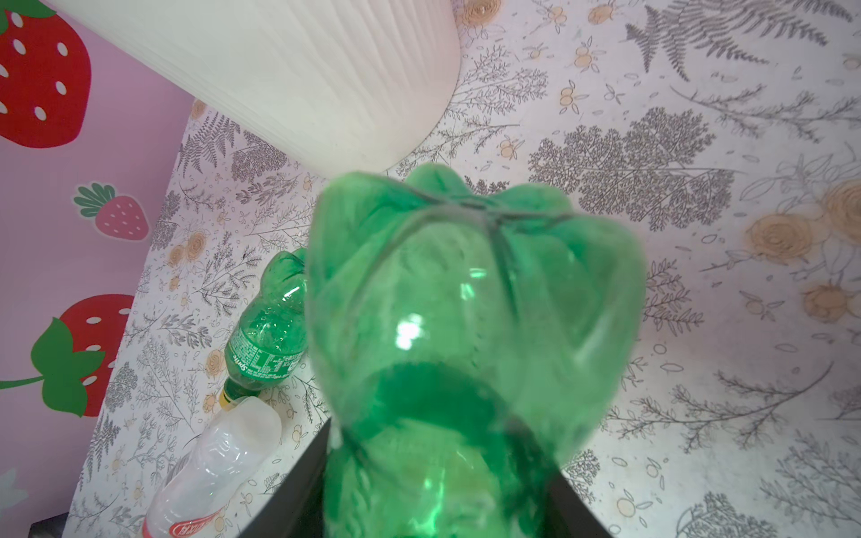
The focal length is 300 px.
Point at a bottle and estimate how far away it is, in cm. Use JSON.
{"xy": [240, 438], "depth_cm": 23.3}
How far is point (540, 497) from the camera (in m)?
0.065
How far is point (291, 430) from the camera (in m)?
0.282
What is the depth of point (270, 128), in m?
0.242
